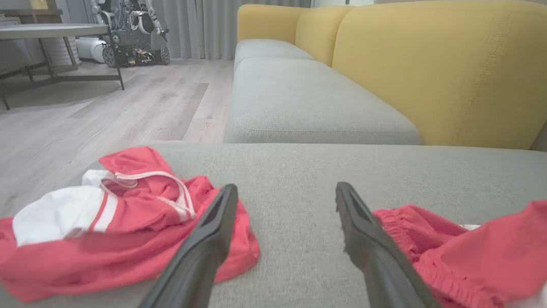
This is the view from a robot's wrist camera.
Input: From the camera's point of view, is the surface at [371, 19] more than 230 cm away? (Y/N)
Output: N
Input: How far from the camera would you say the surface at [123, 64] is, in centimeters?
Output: 282.8 cm
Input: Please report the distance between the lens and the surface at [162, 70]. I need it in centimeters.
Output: 275.7 cm
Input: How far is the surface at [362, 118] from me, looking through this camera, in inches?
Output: 27.5 in
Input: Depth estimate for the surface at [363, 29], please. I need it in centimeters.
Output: 119.6 cm
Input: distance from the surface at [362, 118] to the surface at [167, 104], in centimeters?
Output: 150.4 cm
